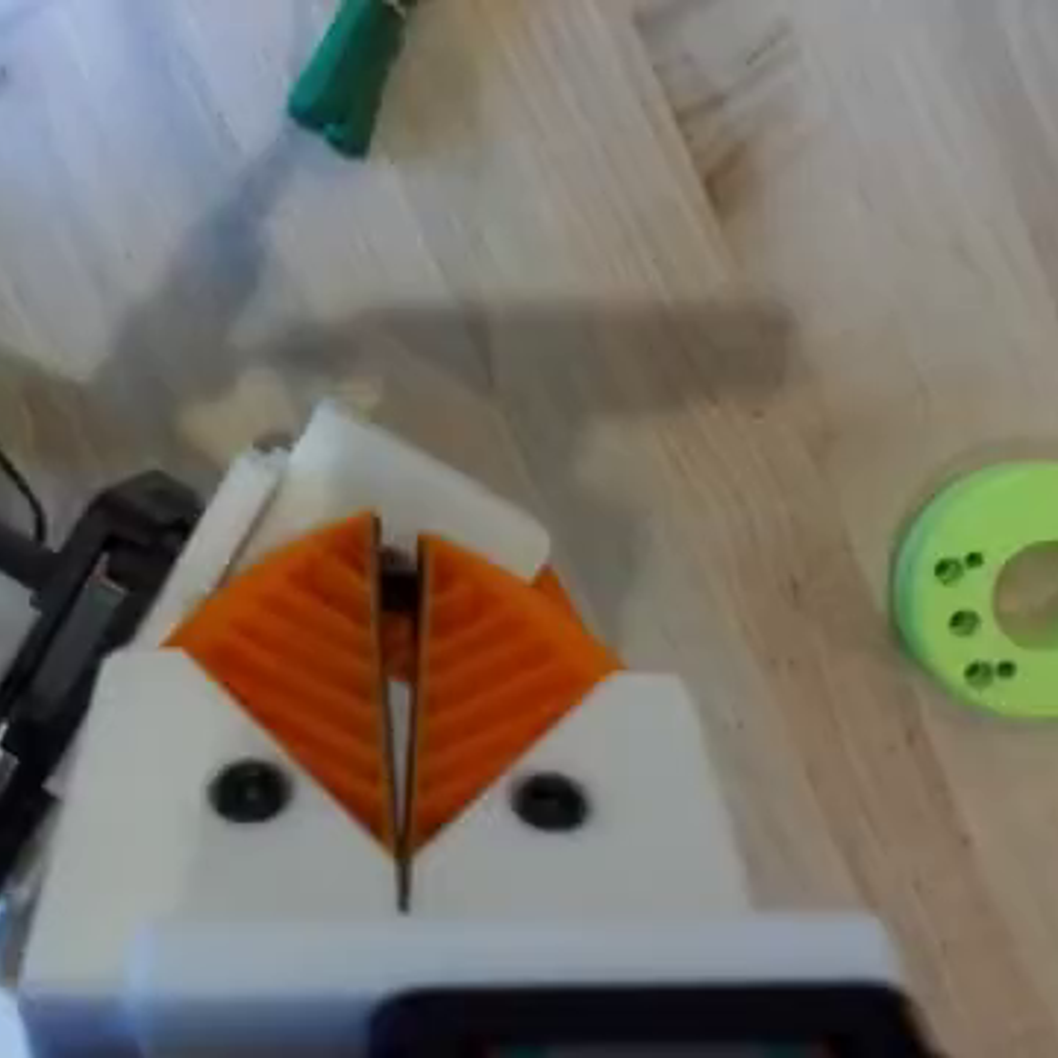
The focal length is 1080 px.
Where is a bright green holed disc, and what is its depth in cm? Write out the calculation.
Position in the image: (1047, 674)
Opposite edges: (1037, 462), (1037, 718)
Apparent size = 718 - 462 = 256 px
Physical size ≈ 8.8 cm
Depth = focal length · physical size / apparent size = 1080 · 8.8 / 256 = 37.1 cm
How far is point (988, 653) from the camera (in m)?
0.362
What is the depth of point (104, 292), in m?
0.376
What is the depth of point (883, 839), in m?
0.395
